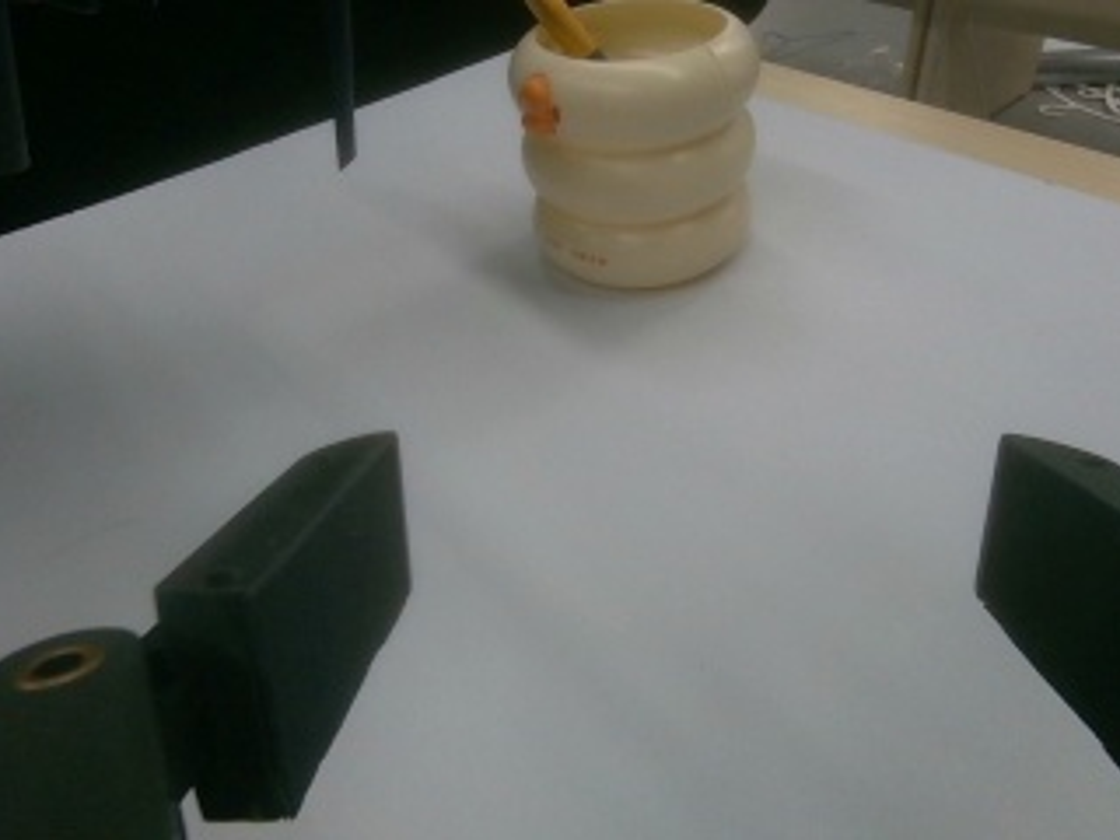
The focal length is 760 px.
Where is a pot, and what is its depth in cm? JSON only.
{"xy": [642, 148], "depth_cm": 29.4}
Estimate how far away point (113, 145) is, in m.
0.48
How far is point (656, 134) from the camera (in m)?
0.29
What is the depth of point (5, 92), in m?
0.22
